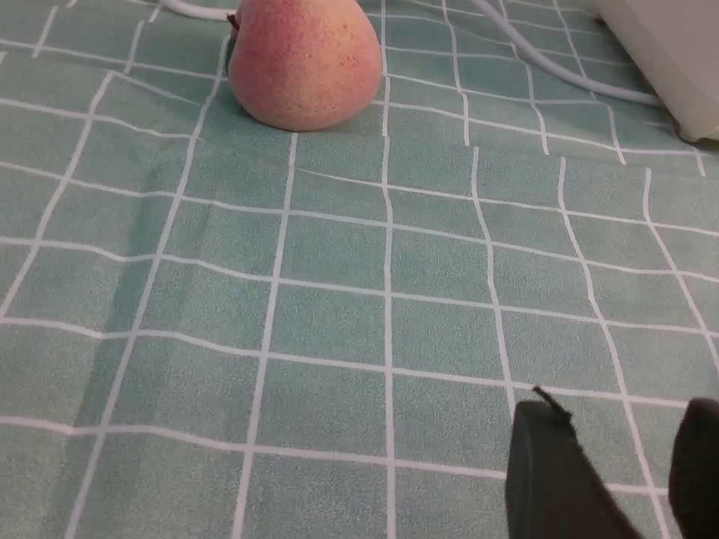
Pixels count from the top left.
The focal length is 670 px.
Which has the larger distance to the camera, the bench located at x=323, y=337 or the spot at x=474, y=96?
The spot at x=474, y=96.
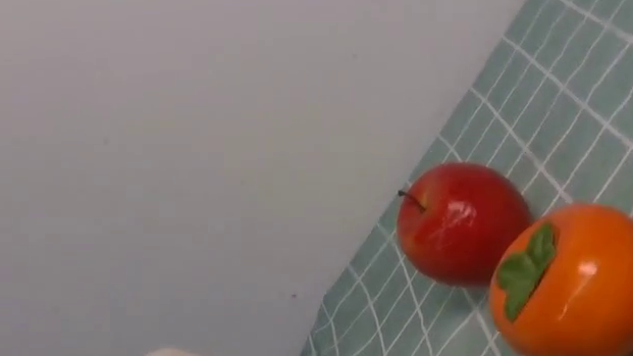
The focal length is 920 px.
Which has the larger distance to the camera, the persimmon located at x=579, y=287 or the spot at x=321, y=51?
The spot at x=321, y=51.
